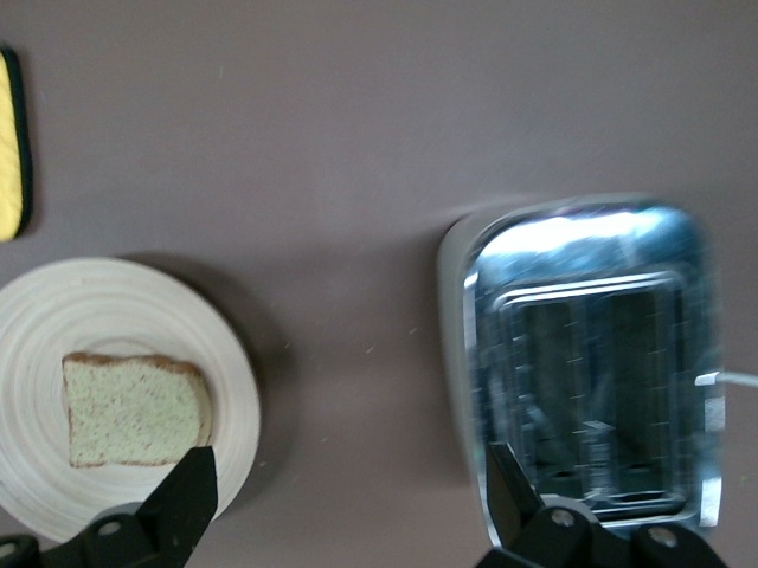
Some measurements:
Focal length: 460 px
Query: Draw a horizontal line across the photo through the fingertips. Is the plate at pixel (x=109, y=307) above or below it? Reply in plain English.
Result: The plate at pixel (x=109, y=307) appears above the fingertips in the photo.
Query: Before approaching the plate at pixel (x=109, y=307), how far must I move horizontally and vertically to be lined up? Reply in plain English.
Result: To line the gripper up with the plate, it should move 256 mm to the left and 5 mm up.
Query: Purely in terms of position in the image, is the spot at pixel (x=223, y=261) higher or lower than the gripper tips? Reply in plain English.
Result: The spot at pixel (x=223, y=261) is higher in the image.
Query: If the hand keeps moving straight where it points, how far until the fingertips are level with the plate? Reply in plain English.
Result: Depth-wise, along the approach, the plate lies in front of the fingers by 291 mm.
